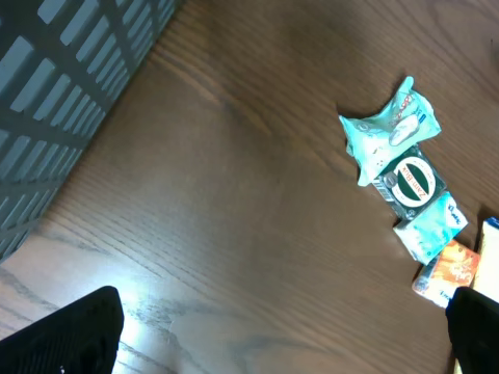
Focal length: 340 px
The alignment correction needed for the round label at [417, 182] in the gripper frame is 15.1 cm to the right and 8.8 cm down.
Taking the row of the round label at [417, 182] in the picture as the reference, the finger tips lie below it.
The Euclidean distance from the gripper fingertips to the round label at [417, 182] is 32.2 cm.
